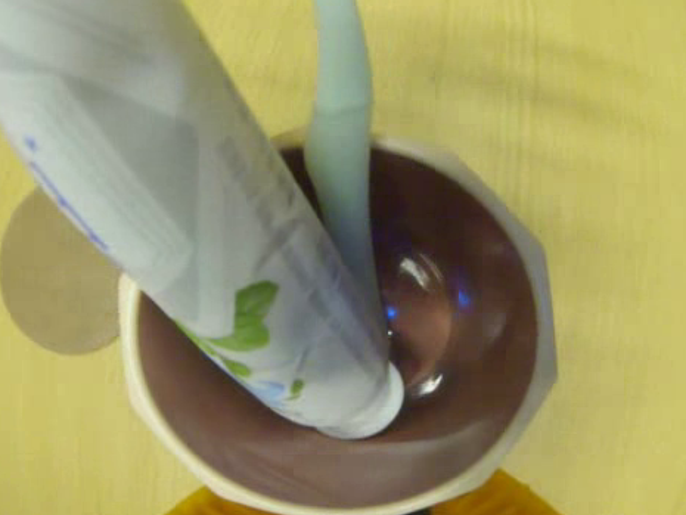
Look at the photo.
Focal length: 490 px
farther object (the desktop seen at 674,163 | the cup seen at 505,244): the desktop
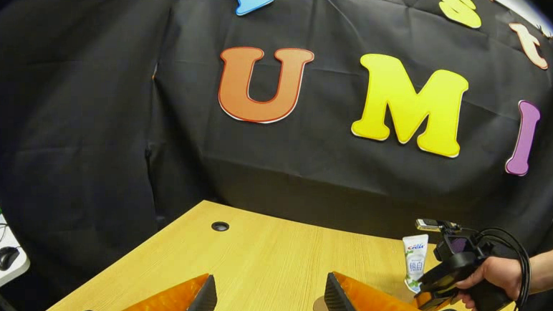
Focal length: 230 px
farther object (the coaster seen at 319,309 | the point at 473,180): the point at 473,180
